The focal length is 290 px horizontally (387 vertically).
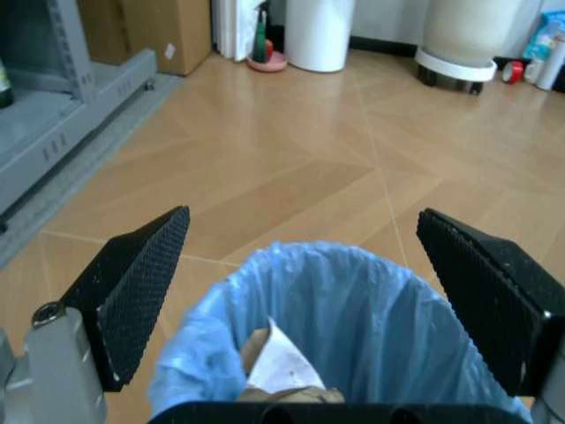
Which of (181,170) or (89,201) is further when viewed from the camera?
(181,170)

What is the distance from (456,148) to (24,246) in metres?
1.273

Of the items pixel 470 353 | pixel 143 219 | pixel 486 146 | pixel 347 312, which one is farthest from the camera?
pixel 486 146

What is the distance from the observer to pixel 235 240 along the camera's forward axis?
0.645 metres

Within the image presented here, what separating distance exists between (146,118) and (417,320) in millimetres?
1013

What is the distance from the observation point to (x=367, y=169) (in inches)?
35.19

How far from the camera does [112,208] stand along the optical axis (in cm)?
68.4

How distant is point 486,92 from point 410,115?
0.643m

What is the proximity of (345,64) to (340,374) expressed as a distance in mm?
1574

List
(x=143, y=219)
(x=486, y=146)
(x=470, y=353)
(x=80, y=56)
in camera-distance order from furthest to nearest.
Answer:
(x=486, y=146) > (x=80, y=56) > (x=143, y=219) > (x=470, y=353)

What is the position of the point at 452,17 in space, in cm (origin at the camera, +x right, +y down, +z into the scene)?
(82.2, -70.7, 136.5)

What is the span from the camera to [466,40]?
1361 mm

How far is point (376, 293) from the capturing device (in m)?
0.263

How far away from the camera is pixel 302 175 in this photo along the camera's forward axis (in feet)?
2.772

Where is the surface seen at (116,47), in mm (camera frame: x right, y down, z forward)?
(-730, -554, 1264)

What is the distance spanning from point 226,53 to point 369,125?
0.834 m

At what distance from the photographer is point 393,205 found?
0.780 meters

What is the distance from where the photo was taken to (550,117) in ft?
4.352

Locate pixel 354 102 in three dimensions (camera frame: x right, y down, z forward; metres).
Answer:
(0.325, -0.367, 1.263)

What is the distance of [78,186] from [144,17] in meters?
0.730

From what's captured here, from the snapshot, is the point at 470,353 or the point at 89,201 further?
the point at 89,201

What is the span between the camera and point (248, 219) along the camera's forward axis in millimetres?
698

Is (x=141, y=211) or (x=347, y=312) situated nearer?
(x=347, y=312)
